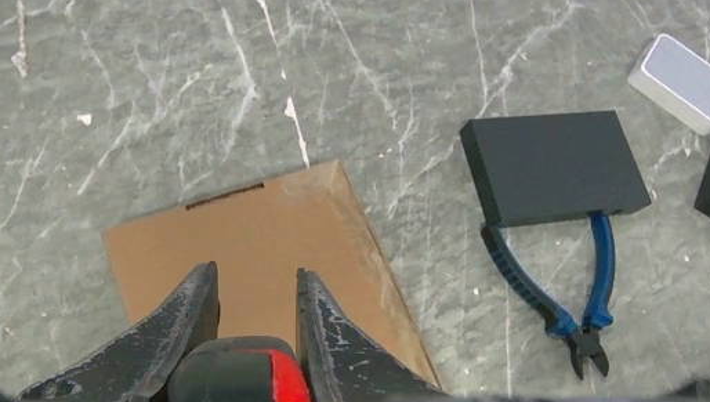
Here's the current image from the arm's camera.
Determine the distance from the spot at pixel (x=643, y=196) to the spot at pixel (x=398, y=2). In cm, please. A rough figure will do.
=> 30
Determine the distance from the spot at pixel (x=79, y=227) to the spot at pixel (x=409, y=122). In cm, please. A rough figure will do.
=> 31
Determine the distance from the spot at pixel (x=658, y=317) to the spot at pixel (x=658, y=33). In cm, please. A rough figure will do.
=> 33
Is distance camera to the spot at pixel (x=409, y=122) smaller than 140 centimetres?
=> Yes
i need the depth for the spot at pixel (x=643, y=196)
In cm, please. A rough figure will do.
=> 58
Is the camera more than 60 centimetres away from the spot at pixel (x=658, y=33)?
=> Yes
